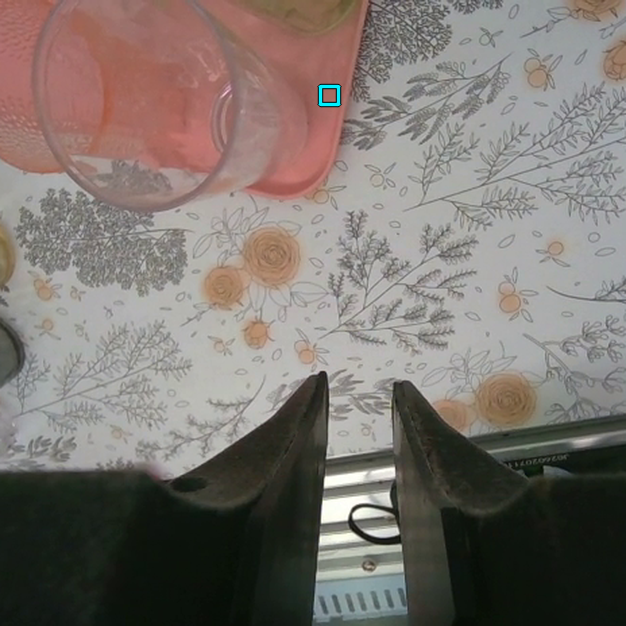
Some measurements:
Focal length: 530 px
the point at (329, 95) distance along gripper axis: 22.3 centimetres.
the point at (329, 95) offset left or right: Left by 2.1 centimetres.
